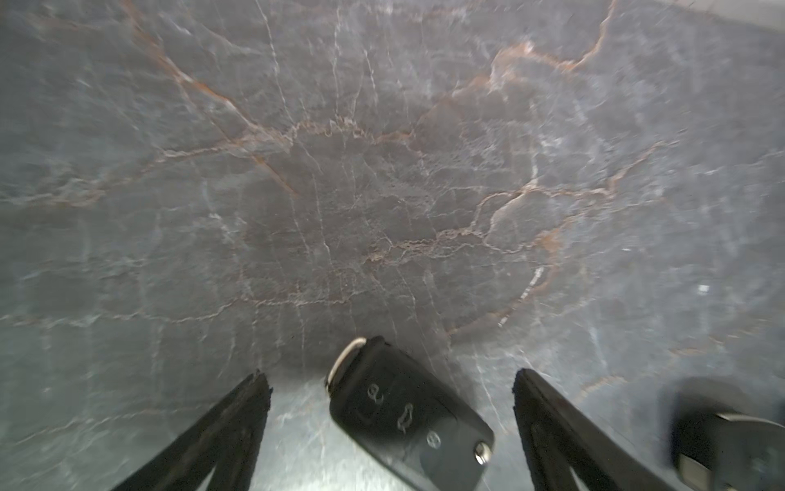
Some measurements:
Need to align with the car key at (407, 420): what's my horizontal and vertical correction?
0.2 inches to the right; 0.4 inches down

